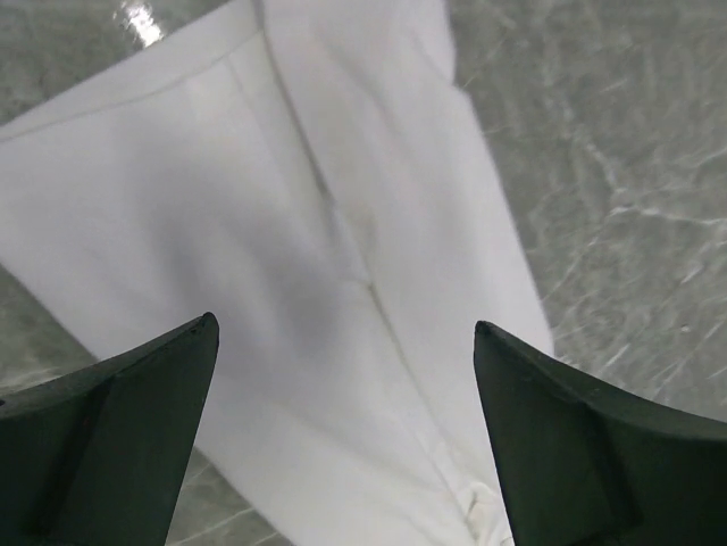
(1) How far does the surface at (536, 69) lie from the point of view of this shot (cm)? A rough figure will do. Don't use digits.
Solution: twenty-eight centimetres
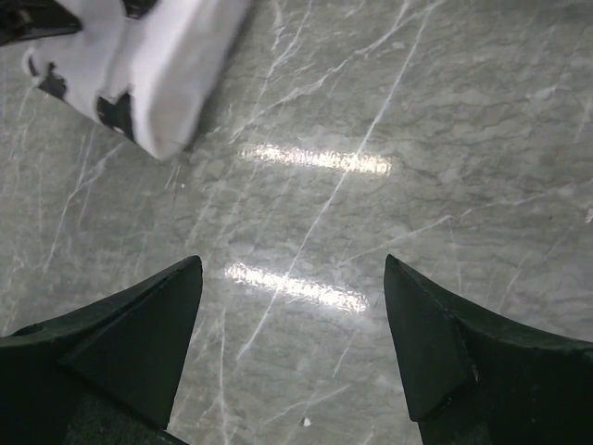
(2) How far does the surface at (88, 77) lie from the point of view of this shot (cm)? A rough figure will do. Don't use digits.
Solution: thirty-four centimetres
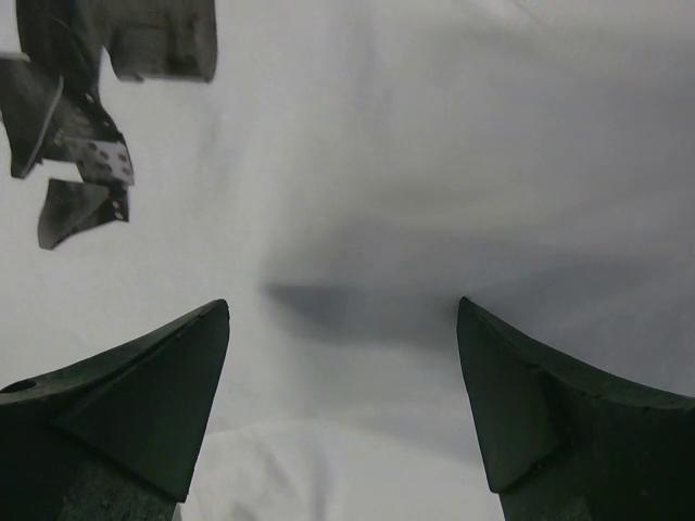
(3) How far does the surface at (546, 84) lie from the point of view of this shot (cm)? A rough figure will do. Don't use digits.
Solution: twelve centimetres
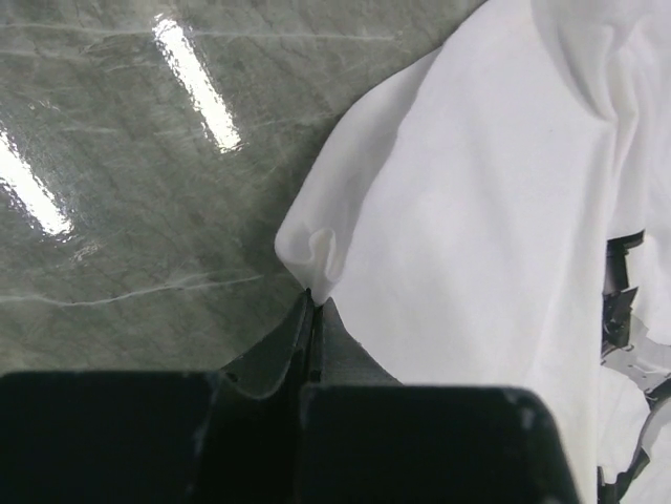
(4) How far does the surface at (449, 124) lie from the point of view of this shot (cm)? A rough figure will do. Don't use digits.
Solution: twenty-two centimetres
